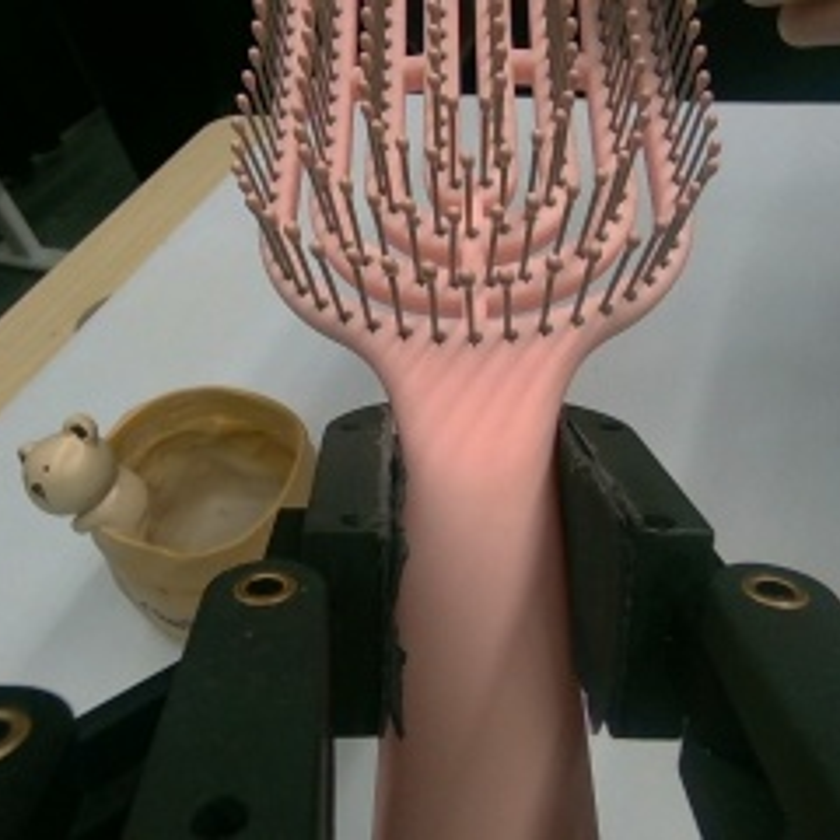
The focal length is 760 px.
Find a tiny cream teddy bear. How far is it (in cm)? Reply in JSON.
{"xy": [78, 481], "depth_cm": 22.2}
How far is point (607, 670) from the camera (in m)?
0.08
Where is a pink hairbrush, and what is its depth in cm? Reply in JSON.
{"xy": [474, 243], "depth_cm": 9.4}
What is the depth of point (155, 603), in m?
0.25
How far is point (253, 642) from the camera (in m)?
0.06
